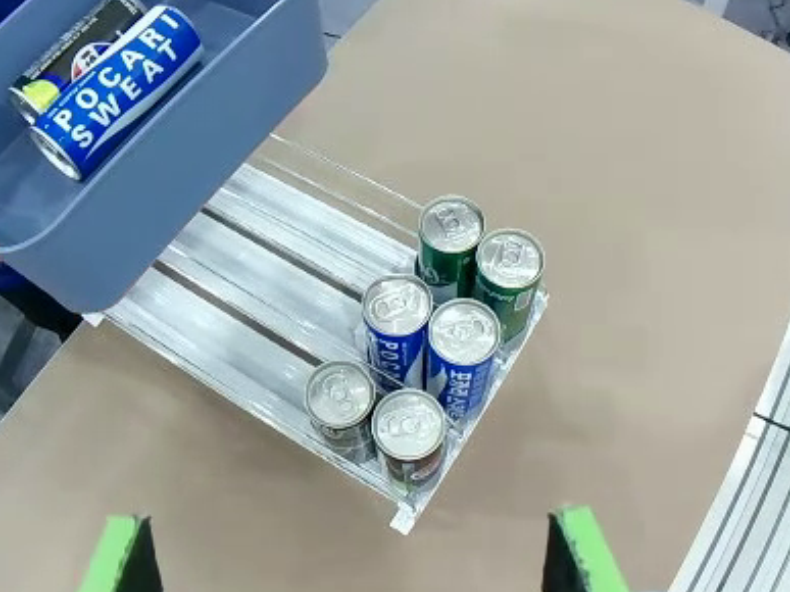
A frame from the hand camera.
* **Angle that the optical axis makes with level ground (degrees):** 63
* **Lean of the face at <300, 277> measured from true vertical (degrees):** 88
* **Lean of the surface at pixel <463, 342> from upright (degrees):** 86
